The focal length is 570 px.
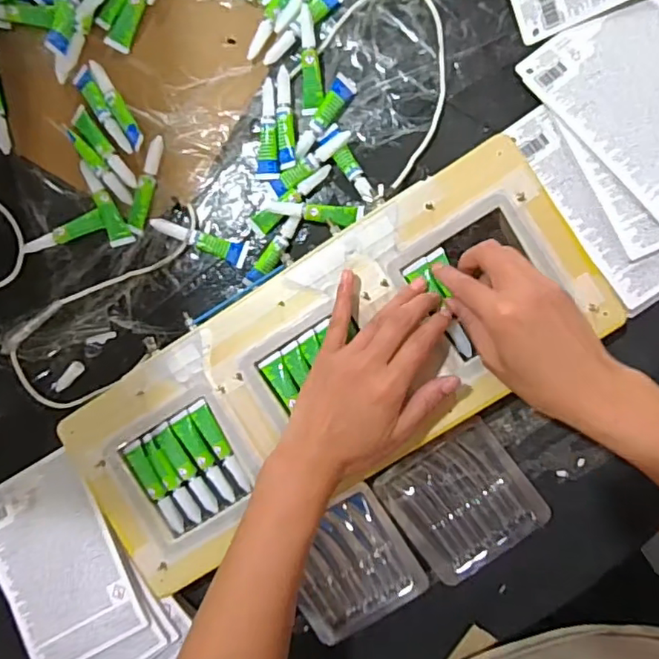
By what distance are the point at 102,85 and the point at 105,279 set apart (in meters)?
0.162

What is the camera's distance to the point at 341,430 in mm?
388

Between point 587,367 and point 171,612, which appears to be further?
point 171,612

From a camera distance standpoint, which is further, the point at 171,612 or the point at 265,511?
the point at 171,612

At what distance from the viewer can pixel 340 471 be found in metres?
0.396

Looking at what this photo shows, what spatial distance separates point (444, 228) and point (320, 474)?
203 mm

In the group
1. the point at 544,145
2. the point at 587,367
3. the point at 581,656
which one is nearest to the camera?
the point at 587,367

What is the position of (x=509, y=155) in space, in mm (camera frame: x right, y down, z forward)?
(133, -129, 423)

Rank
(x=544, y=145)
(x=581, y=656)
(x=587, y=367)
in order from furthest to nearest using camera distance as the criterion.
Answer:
(x=544, y=145)
(x=581, y=656)
(x=587, y=367)

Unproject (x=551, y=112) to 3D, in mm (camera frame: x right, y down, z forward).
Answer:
(172, -169, 443)

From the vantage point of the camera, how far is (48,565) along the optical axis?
0.499 metres

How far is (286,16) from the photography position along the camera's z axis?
1.516 feet

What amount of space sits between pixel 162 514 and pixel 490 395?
0.909 ft

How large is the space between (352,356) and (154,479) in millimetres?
201

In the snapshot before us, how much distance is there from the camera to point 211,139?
0.478 meters

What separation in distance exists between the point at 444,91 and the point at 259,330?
0.801ft

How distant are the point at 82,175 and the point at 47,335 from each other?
0.475 feet

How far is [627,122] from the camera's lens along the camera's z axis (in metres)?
0.427

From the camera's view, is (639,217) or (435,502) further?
(435,502)

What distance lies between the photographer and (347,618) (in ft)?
1.548

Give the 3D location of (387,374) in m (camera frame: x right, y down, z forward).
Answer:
(0.039, 0.030, 0.384)

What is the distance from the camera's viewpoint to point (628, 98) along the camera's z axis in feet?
1.407

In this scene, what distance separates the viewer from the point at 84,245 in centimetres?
50.2
